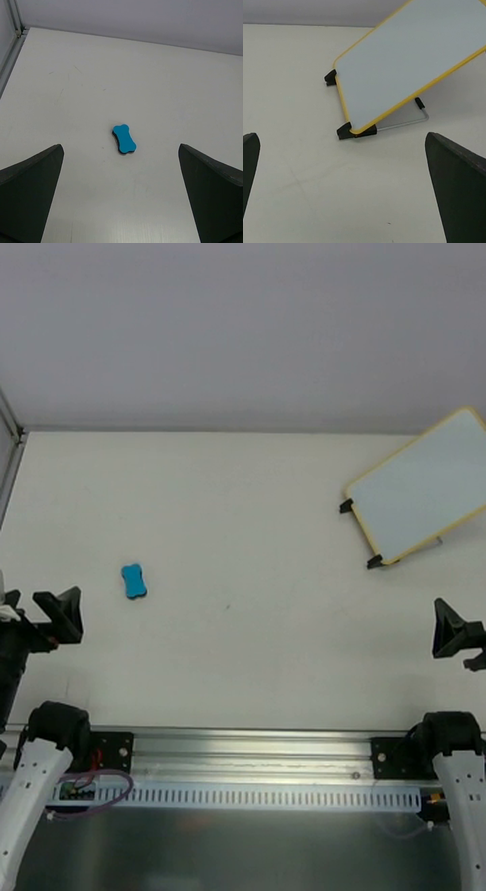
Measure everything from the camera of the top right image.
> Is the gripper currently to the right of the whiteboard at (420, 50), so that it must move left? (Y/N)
N
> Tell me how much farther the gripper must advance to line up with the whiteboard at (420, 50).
about 0.296 m
